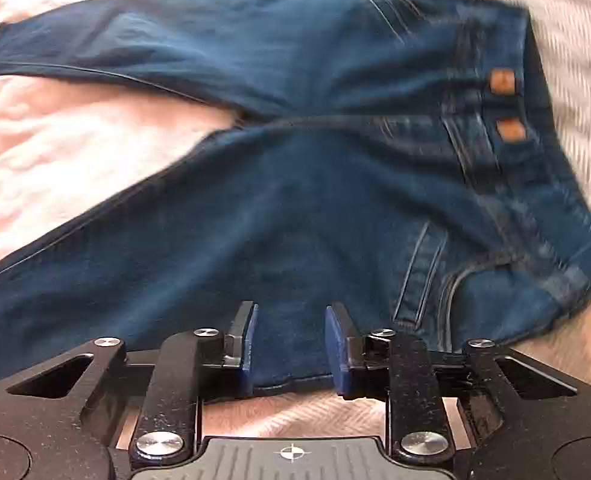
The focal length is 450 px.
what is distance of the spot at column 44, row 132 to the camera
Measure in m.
Roughly 0.513 m

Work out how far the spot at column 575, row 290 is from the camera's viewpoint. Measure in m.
Roughly 0.304 m

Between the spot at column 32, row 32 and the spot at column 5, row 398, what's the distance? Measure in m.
Roughly 0.780 m

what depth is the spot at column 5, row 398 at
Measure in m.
Roughly 0.063 m

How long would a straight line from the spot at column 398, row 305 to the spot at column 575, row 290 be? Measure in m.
Roughly 0.144 m

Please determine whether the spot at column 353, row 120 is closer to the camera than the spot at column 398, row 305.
No

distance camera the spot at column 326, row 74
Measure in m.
Roughly 0.439 m

